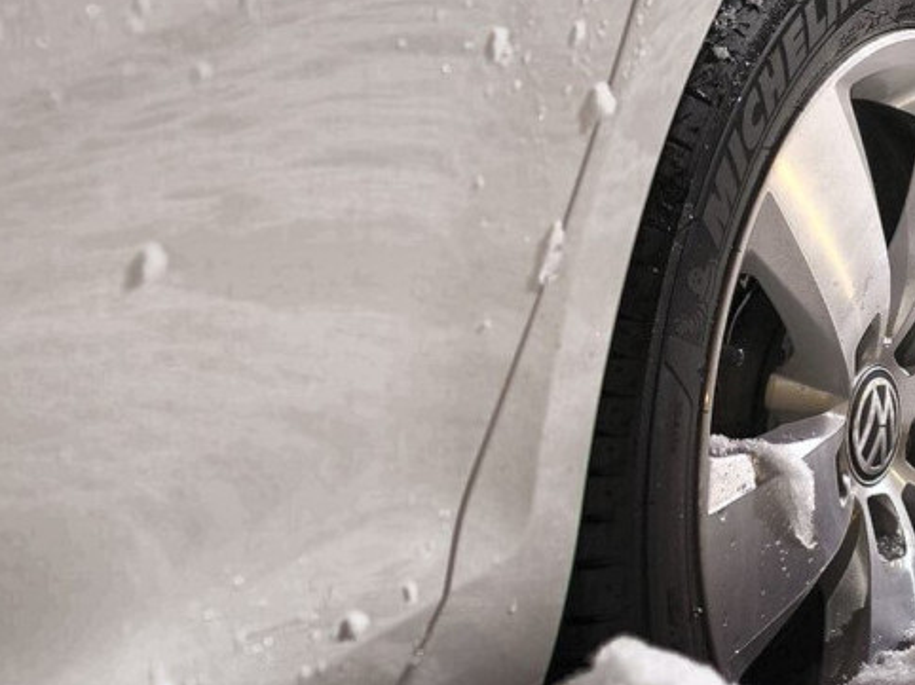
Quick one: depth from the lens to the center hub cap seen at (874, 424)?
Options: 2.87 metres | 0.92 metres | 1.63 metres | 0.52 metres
1.63 metres
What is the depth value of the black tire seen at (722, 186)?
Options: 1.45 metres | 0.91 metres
1.45 metres
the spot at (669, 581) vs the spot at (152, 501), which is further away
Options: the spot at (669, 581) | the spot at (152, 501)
the spot at (669, 581)
